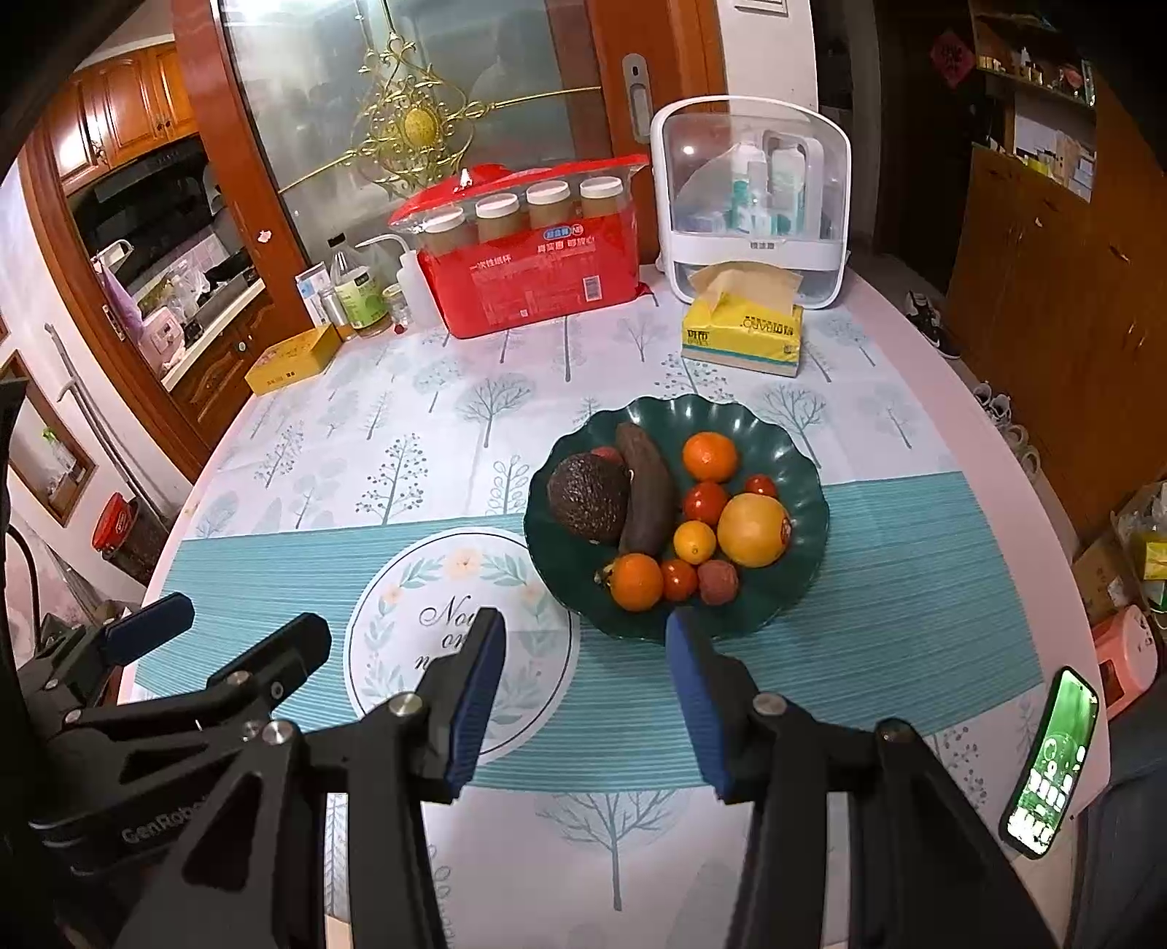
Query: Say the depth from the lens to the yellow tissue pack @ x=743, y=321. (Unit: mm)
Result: 432 mm
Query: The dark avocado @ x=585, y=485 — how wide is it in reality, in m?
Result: 0.062 m
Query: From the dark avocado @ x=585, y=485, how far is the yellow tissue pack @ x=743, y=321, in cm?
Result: 27.2 cm
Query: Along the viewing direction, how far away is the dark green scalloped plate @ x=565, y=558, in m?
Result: 0.337 m
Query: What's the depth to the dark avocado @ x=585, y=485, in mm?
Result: 324 mm
